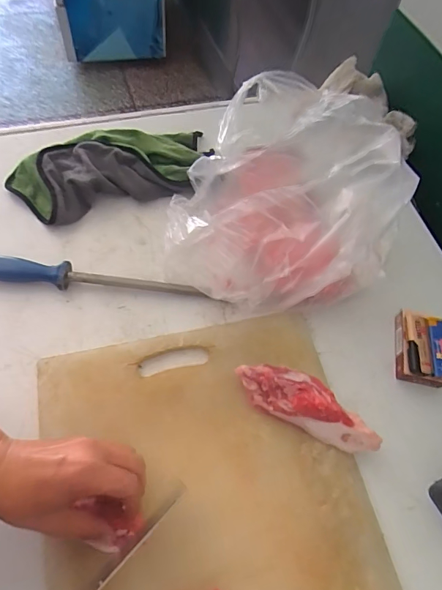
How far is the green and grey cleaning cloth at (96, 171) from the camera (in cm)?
61.4
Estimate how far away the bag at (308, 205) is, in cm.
52.0
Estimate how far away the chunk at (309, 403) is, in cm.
46.3
